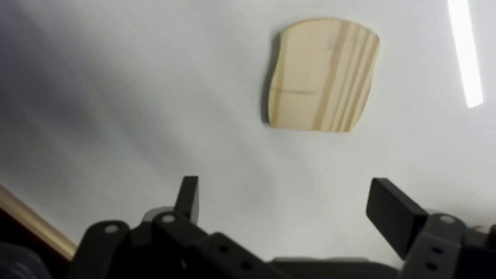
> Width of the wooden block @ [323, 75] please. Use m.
0.068 m
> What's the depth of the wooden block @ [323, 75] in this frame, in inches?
8.0 in
